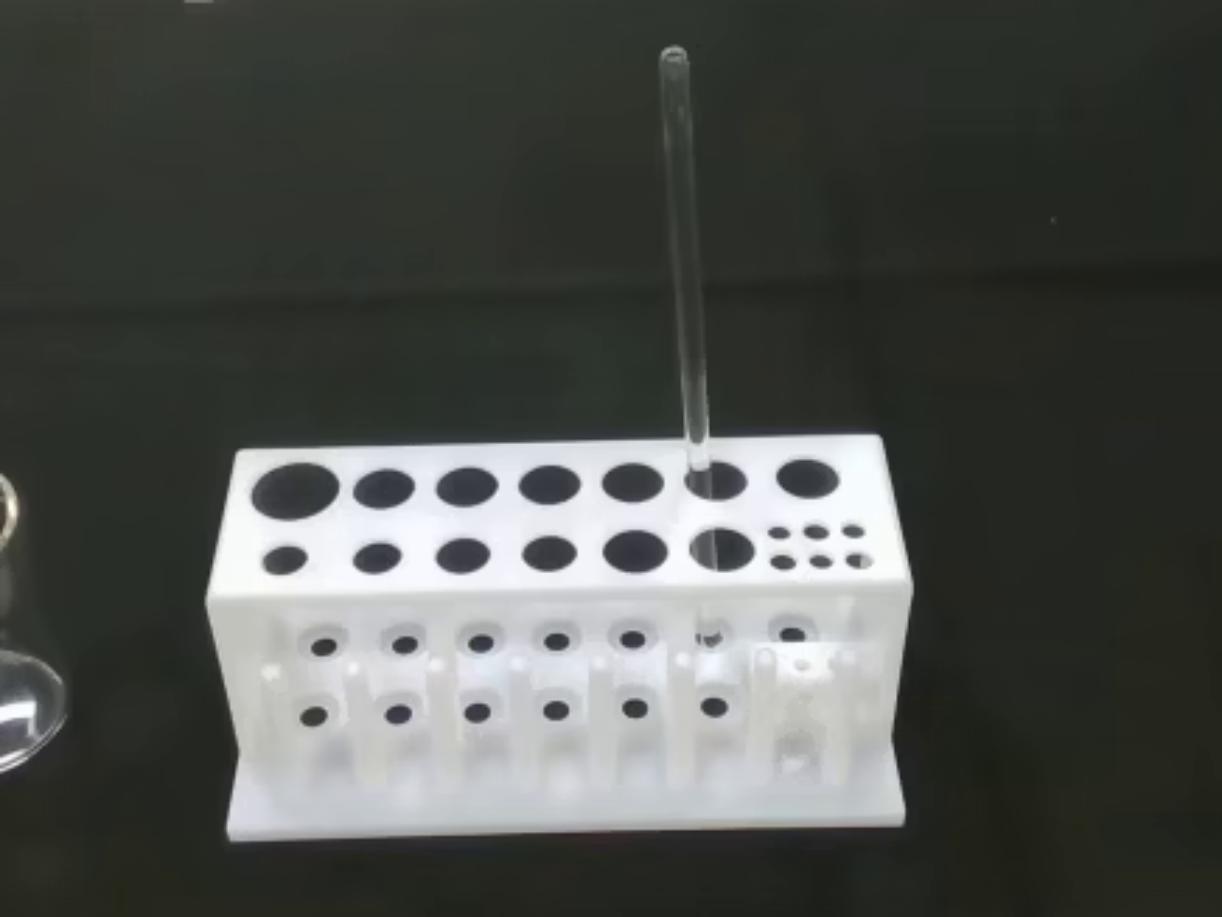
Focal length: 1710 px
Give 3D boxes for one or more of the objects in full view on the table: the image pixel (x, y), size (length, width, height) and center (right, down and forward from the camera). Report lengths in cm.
- white test tube rack: [519, 637]; [22.5, 9.7, 8.9]; [-1.7, 6.2, 59.3] cm

